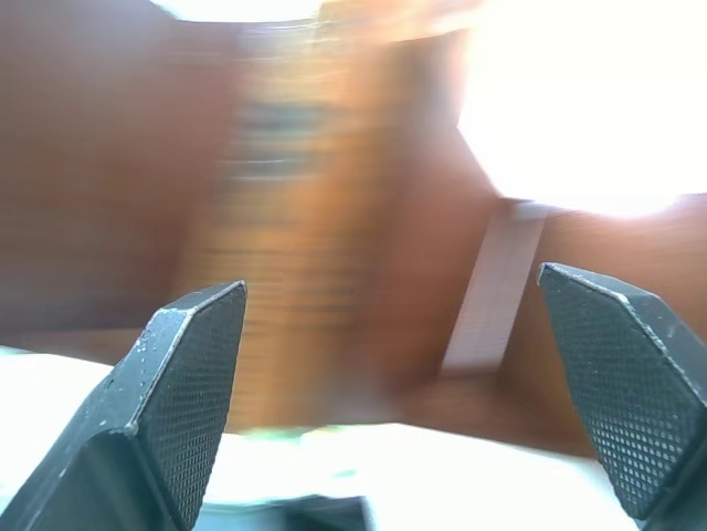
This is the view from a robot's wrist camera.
distance from camera to the point at 180,350:
3 inches
camera depth of the point at 228,370:
4 inches
the point at 176,413/the point at 164,163 closer to camera:
the point at 176,413
the point at 221,392 camera distance:
4 inches
distance from the point at 467,232 to the point at 228,370:
31 inches
the point at 610,444 depth:
3 inches
